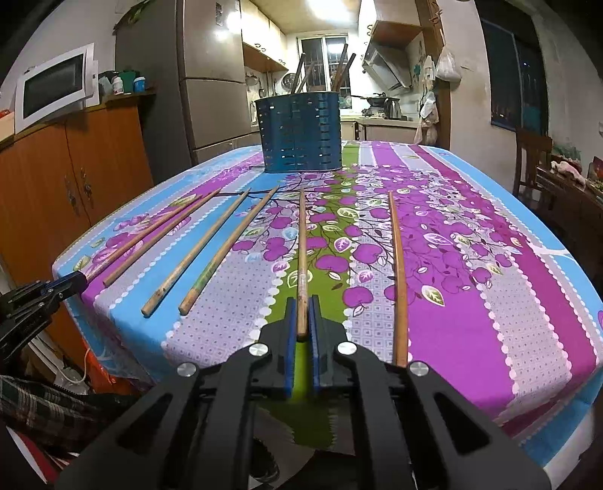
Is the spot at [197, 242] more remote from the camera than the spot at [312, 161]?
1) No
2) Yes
1

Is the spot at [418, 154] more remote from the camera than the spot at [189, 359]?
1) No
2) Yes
2

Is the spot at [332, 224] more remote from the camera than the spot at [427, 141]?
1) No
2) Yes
1

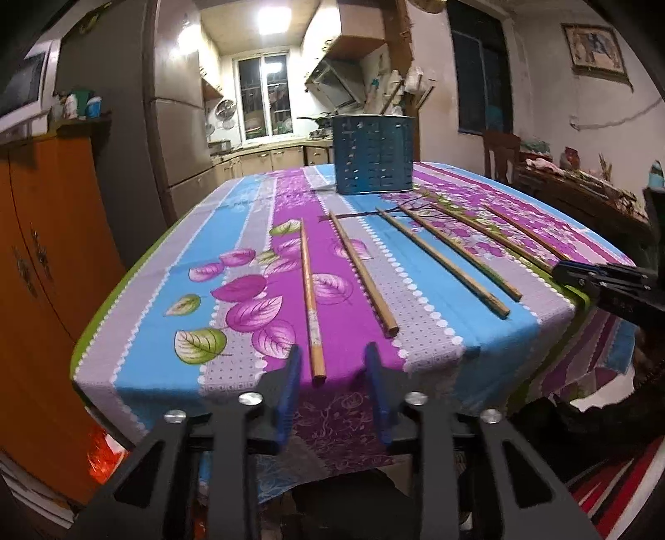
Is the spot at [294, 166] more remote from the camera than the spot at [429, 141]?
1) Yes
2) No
1

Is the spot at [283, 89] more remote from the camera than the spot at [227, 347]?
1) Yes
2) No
1

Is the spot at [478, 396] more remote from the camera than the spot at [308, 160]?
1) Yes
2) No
2

